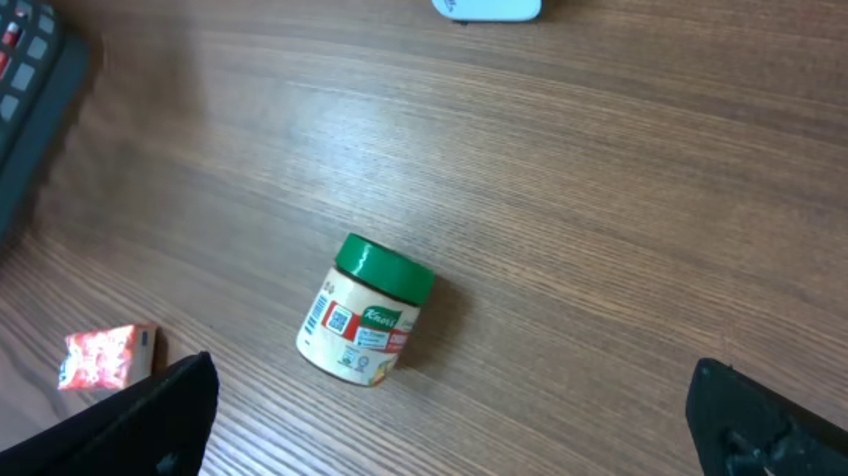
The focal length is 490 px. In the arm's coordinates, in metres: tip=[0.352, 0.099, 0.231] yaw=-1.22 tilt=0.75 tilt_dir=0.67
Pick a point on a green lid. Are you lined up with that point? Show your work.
Green lid: at (386, 270)
Spot straight below the gripper: (558, 354)
Offset right in the picture ≈ -0.095 m
Offset up in the picture ≈ 0.050 m
Picture right, in the arm's axes = (cos(yaw), sin(yaw)) = (cos(-1.22), sin(-1.22)) = (0.344, -0.939)
Picture up, in the arm's axes = (-sin(yaw), cos(yaw)) = (0.939, 0.344)
Move = offset right · picture right + offset up · picture up = -0.095 · (0.344, -0.939) + 0.050 · (0.939, 0.344) = (0.014, 0.106) m
New position = tip + move = (0.352, 0.099) + (0.014, 0.106) = (0.366, 0.205) m
Length of the move = √(0.014² + 0.106²) = 0.107 m
Lined up (within 0.02 m)? 0.107 ≥ 0.02, so no
